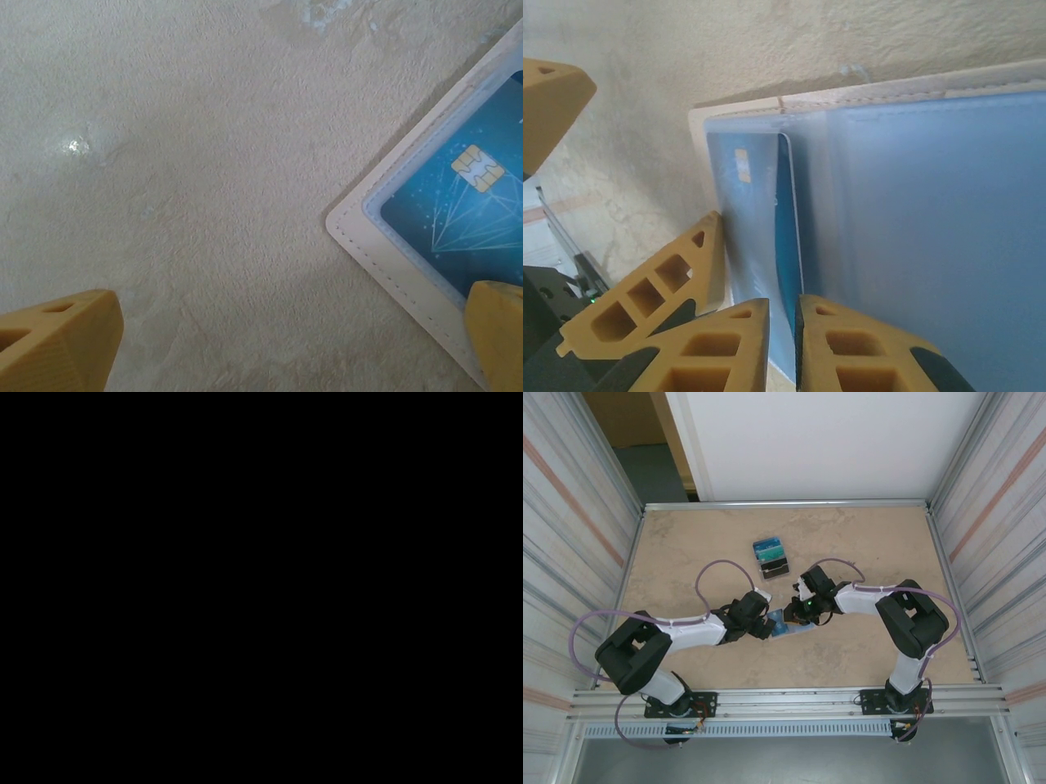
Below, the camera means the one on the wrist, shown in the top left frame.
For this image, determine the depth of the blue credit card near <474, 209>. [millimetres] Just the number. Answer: 98
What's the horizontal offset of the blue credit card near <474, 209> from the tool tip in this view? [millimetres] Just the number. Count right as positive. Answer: +51
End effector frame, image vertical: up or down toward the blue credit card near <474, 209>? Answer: up
